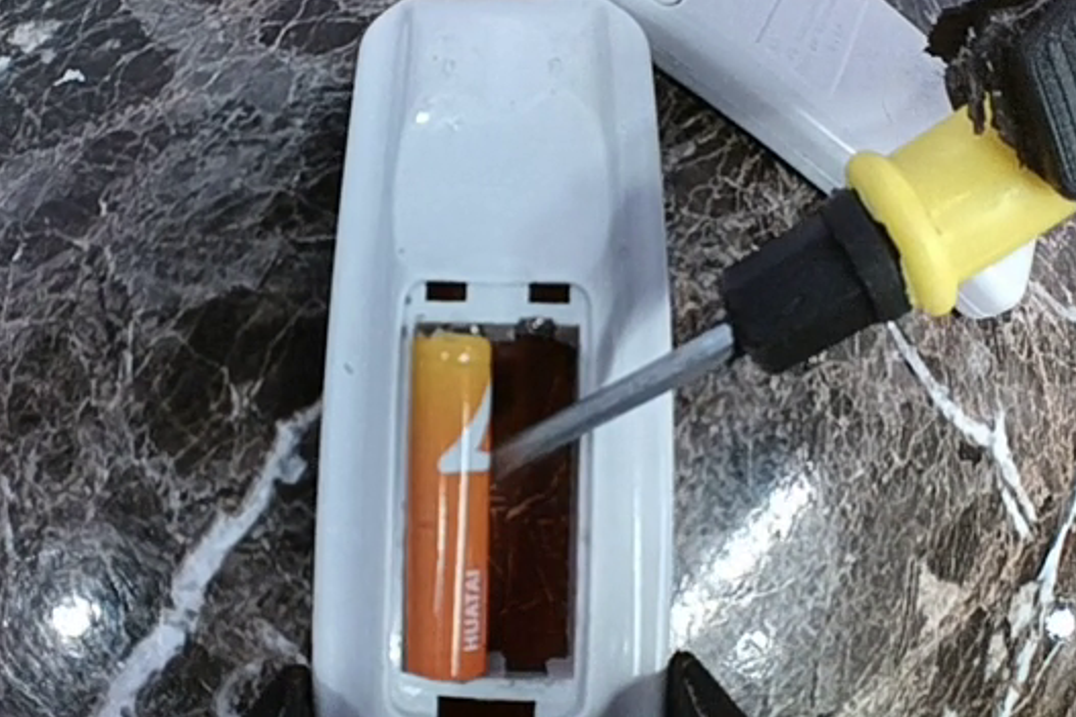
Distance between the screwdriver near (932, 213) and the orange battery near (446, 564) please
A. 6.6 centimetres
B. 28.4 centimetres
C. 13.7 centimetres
A. 6.6 centimetres
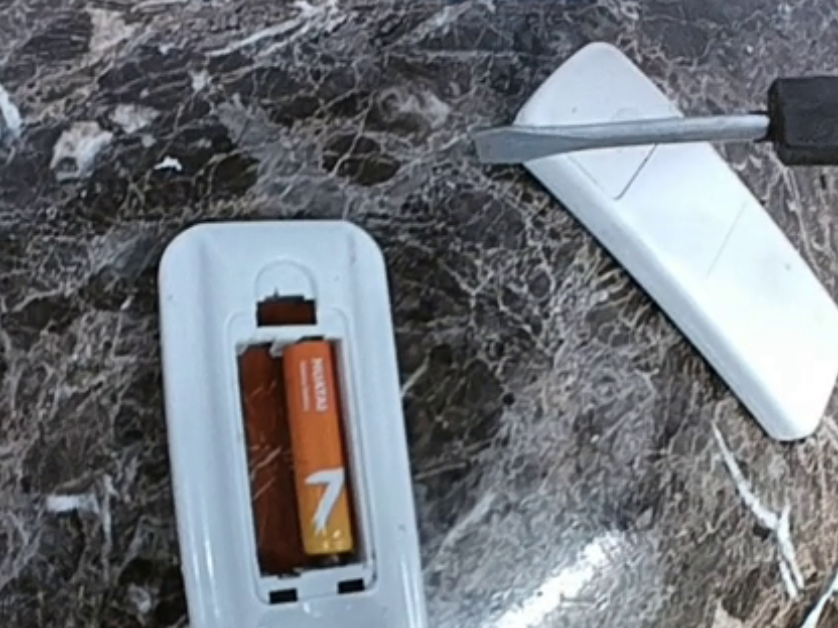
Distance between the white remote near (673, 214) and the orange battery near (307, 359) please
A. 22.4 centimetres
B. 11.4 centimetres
B. 11.4 centimetres
